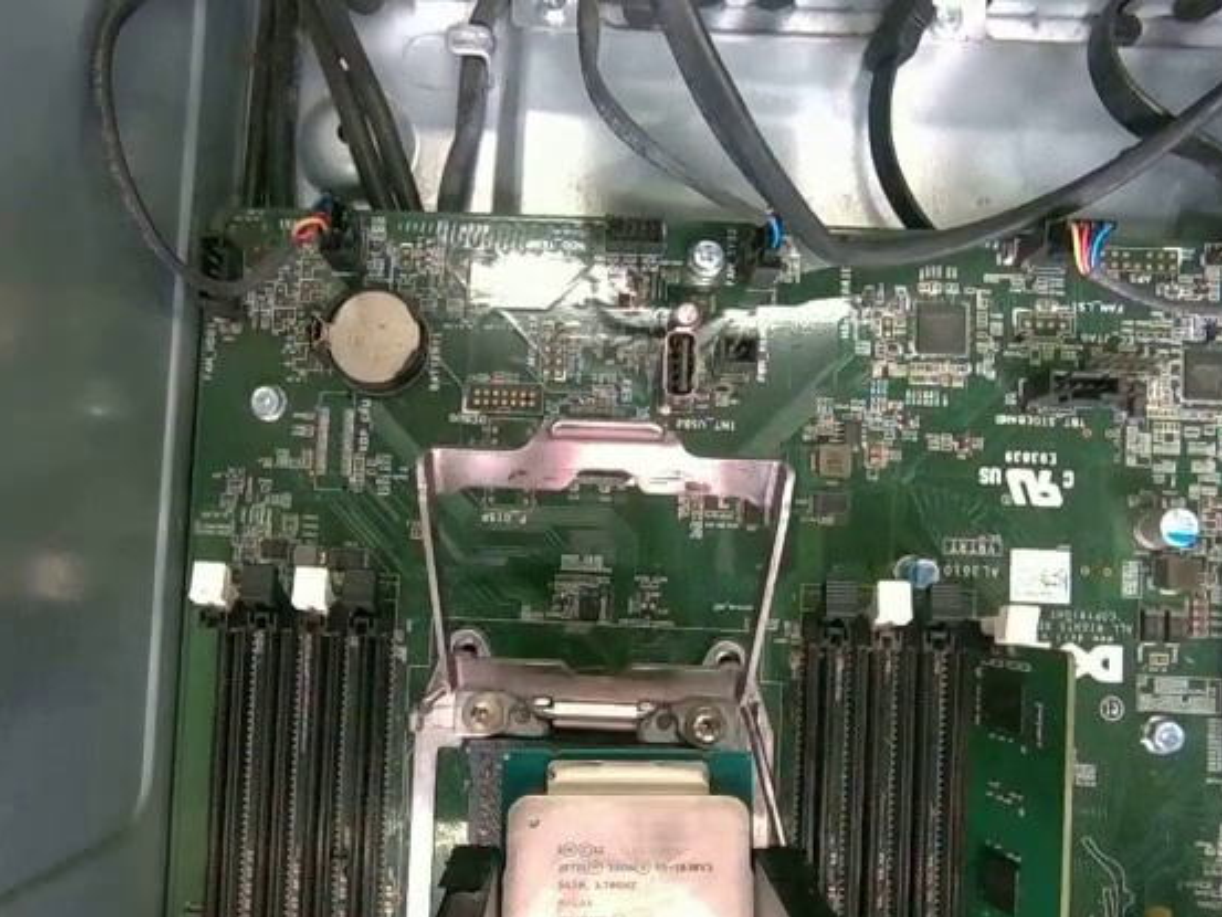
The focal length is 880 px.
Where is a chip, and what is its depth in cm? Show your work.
Pixel: (1209, 365)
Endpoints: (1209, 345), (1209, 401)
Size in the image = 401 - 345 = 56 px
Physical size ≈ 1.2 cm
Depth = focal length * physical size / size in the image = 880 * 1.2 / 56 = 18.9 cm
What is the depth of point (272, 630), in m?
0.18
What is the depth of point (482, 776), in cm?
18.2
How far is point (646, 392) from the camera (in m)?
0.19
